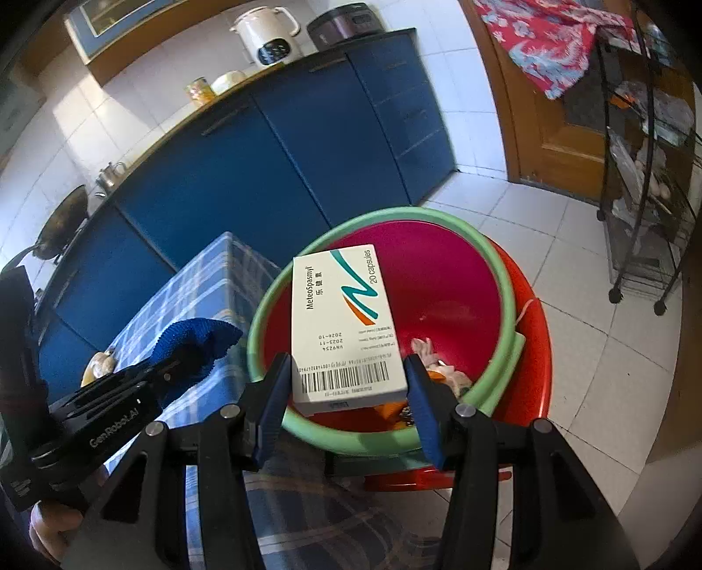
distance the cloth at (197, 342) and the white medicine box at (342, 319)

About 110 mm, straight-line.

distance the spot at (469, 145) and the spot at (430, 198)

About 340 mm, straight-line.

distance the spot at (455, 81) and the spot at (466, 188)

About 513 mm, straight-line.

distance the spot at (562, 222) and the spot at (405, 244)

About 901 mm, straight-line.

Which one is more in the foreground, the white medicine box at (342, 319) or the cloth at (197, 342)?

The white medicine box, by the look of it.

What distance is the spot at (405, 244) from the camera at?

Approximately 307 mm.

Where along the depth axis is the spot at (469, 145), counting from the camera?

About 1058 mm from the camera.

